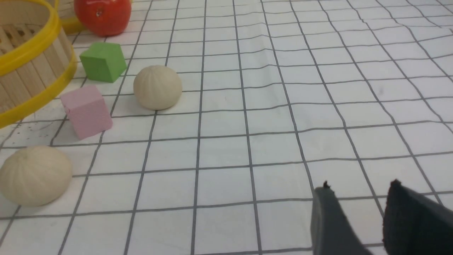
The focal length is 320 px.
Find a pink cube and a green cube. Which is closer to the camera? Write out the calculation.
Pink cube: at (82, 101), depth ~ 30.4 cm
Green cube: at (103, 60), depth ~ 37.1 cm
Comparison: 30.4 < 37.1
Closer to the camera: pink cube
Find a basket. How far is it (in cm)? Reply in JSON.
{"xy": [38, 60], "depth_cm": 34.5}
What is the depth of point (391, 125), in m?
0.315
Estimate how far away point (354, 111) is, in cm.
33.2
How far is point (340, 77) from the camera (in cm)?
37.9
